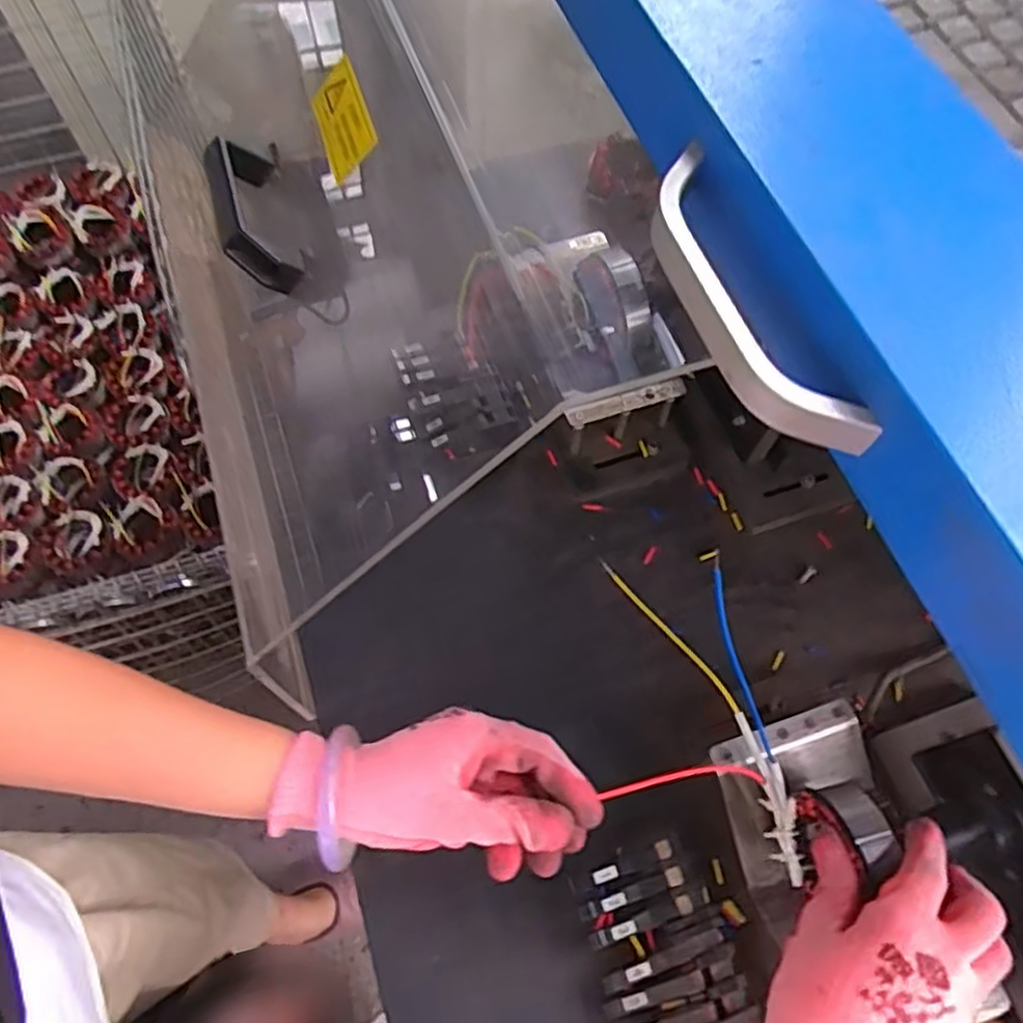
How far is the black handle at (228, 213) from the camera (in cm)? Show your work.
Opposite edges: (231, 142), (271, 290)
Real size ≈ 8.8 cm
Size in pixels = √((271 - 231)² + (290 - 142)²) = 153 px
Focal length ≈ 750 px
Depth = focal length · real size / size in pixels = 750 · 8.8 / 153 = 43.1 cm
